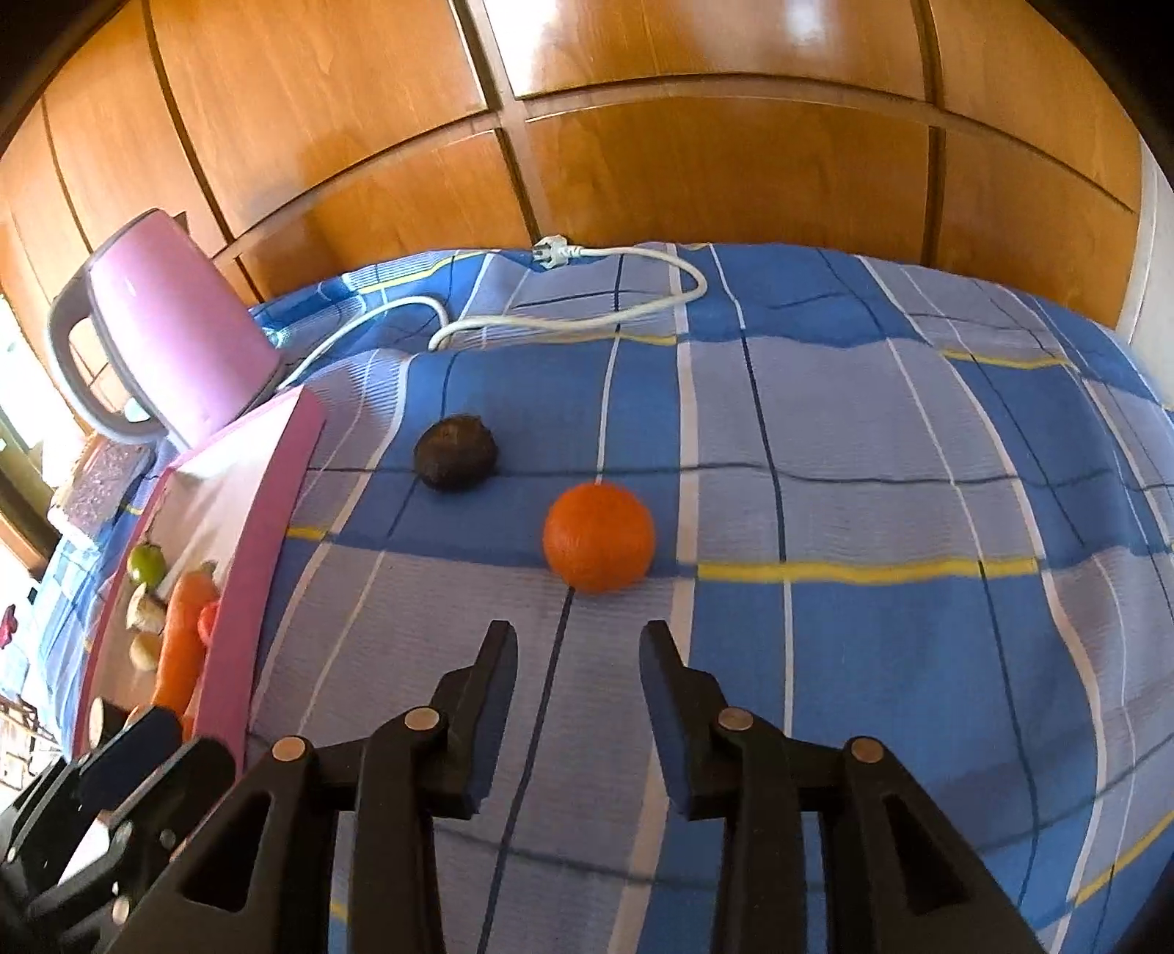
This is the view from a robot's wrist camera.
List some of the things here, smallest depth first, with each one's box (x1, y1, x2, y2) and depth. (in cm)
1. orange fruit: [543, 482, 655, 593]; 14.5 cm
2. red tomato: [197, 600, 219, 647]; 15.5 cm
3. dark brown mushroom: [414, 414, 498, 492]; 19.9 cm
4. pink box: [73, 387, 325, 772]; 24.9 cm

